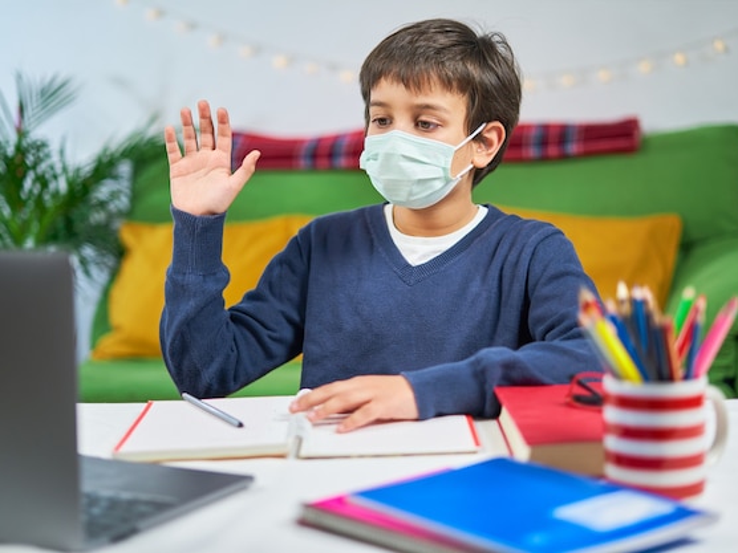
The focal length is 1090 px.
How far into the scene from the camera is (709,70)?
2927 mm

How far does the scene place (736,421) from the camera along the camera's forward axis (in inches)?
40.5

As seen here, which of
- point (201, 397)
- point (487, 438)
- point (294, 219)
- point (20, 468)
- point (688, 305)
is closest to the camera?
point (20, 468)

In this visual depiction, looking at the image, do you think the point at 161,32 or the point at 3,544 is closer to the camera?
the point at 3,544

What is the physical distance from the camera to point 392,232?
4.78ft

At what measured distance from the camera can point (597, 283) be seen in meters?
2.55

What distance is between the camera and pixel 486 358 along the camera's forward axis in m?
1.05

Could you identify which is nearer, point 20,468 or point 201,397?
point 20,468

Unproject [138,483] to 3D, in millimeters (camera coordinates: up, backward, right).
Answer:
(-151, -793, -168)

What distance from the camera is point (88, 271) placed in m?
2.97

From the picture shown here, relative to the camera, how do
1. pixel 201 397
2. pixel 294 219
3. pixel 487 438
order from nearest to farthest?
pixel 487 438 < pixel 201 397 < pixel 294 219

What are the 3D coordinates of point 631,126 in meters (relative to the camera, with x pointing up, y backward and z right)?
(0.39, -2.78, 0.67)

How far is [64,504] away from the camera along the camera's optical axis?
650 millimetres

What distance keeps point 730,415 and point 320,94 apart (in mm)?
2234

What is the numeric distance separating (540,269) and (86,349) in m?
2.14

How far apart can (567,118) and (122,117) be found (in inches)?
50.2

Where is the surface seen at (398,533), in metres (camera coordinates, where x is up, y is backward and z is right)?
(-0.15, -0.65, 0.02)

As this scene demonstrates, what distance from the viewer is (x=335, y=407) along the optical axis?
97 centimetres

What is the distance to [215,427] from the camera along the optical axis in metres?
0.98

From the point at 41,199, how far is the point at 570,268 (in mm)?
1923

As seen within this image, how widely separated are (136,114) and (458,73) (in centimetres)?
190

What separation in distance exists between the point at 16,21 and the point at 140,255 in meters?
0.91

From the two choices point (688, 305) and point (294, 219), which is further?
point (294, 219)
